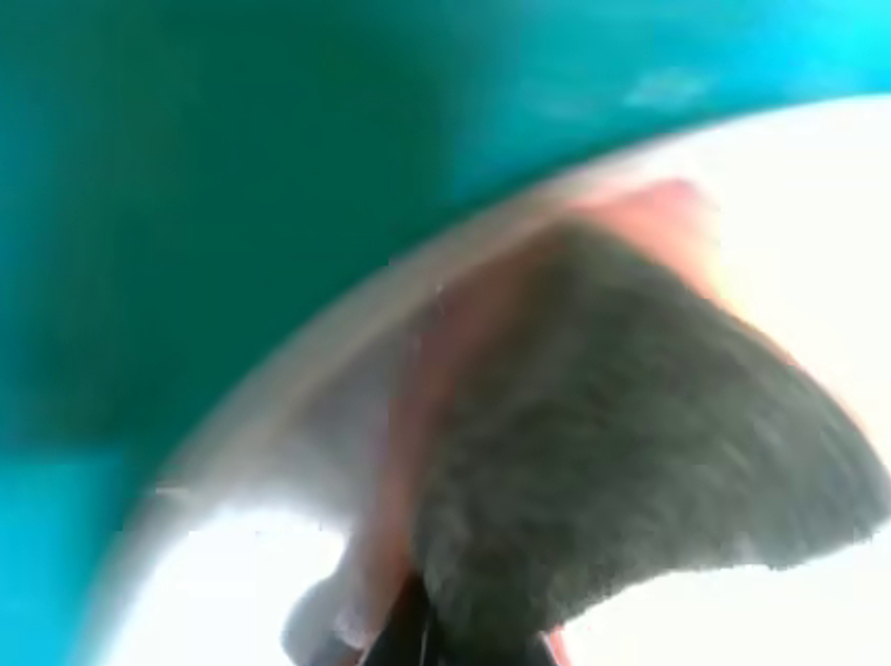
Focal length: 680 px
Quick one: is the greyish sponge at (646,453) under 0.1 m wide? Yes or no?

yes

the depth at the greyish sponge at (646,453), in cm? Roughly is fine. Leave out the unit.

10

